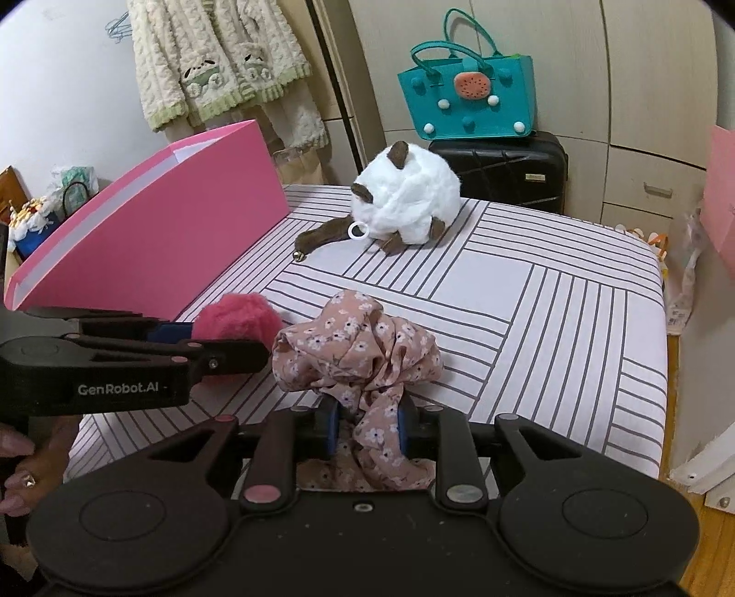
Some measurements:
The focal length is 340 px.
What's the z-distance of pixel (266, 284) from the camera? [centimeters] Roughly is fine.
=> 27
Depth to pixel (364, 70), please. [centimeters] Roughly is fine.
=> 90
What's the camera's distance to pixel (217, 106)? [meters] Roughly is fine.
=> 0.83
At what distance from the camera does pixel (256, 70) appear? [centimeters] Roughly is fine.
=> 87
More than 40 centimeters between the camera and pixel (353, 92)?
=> yep
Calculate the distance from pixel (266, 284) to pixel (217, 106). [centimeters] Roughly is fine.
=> 91
